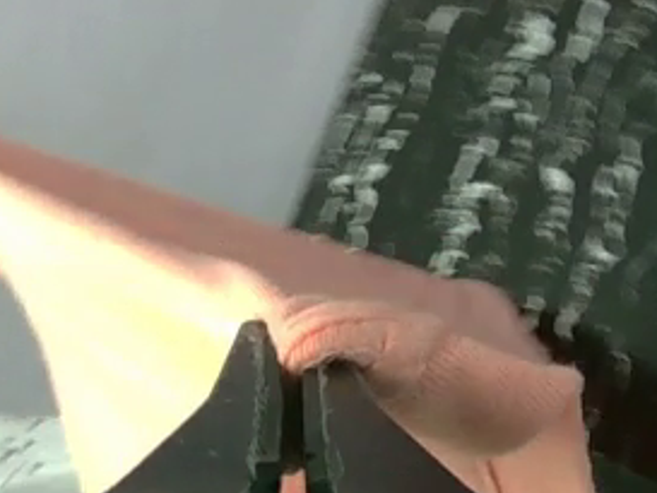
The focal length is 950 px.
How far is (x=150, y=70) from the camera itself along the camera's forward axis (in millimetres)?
917

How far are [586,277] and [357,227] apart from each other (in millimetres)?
272

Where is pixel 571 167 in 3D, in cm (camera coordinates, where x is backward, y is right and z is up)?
(-73.6, 18.9, 6.2)

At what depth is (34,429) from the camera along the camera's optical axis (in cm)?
69.3

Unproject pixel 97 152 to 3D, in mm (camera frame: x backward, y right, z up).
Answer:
(-911, -225, 92)

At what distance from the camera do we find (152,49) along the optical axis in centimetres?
91.2

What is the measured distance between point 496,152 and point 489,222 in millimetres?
63

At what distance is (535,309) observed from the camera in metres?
0.724

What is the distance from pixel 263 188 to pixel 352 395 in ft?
3.023

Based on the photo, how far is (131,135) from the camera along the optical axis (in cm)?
92.5

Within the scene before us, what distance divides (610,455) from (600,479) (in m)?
0.017

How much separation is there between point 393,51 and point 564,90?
0.233 metres

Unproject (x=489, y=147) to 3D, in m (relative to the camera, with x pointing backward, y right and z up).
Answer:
(-0.809, 0.138, 0.085)

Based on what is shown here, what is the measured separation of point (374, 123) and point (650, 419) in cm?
42.6

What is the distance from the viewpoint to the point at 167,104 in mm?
936

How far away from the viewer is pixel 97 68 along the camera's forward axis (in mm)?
888

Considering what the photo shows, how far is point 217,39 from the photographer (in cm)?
94.7

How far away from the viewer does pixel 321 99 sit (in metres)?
1.028
